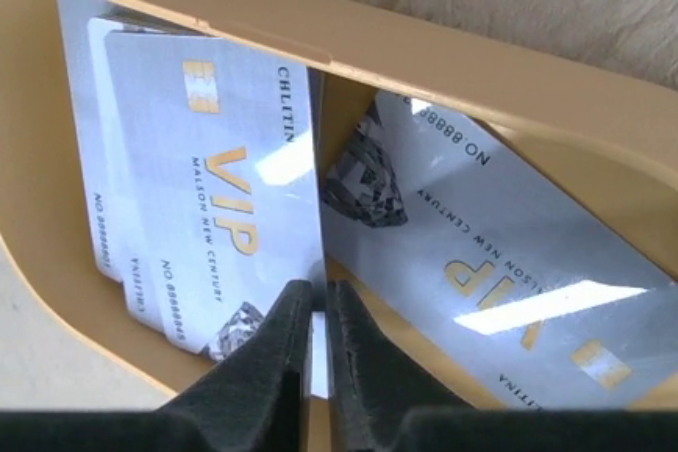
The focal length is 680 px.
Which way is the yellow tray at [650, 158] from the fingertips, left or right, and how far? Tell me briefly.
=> Something like 4.4 cm to the right.
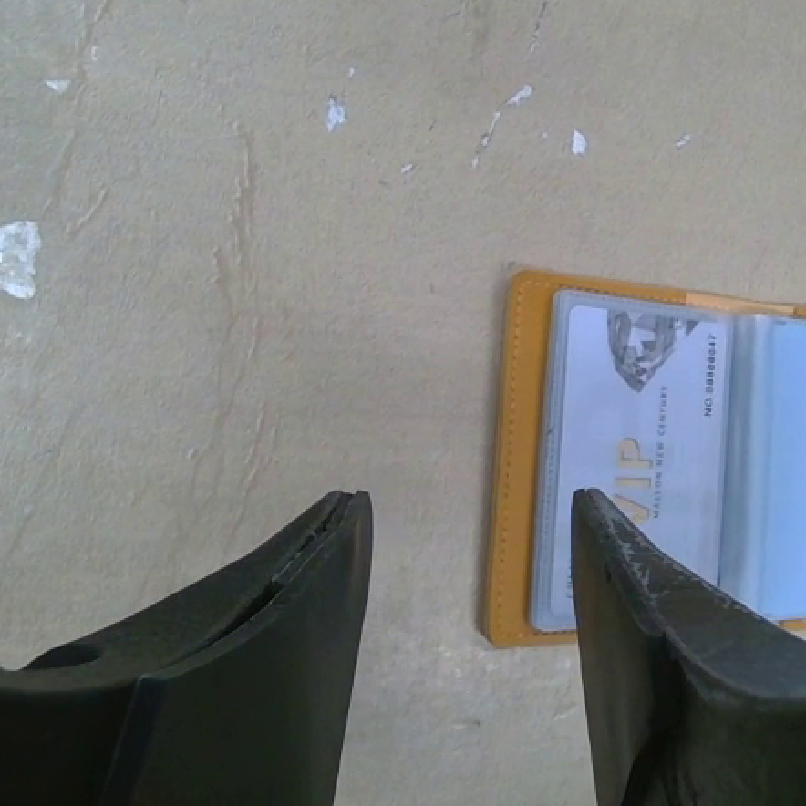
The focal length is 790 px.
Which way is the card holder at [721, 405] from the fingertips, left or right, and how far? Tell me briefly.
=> Something like 7.1 cm to the right.
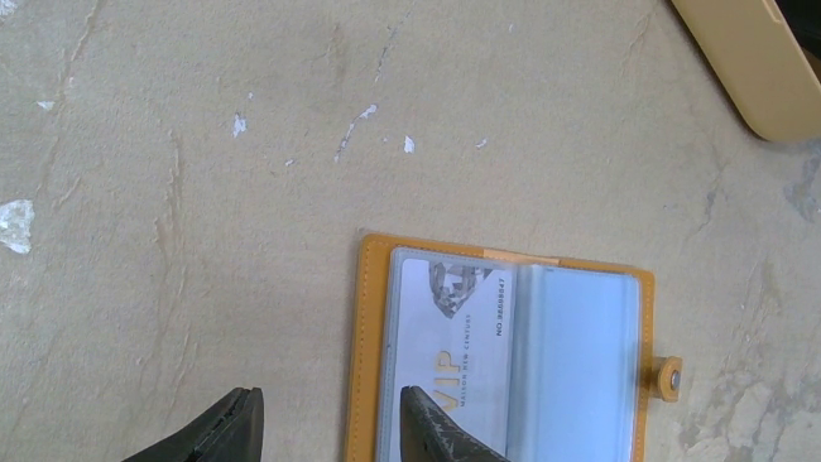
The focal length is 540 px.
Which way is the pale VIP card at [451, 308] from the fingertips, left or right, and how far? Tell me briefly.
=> Something like 4.6 cm to the right.
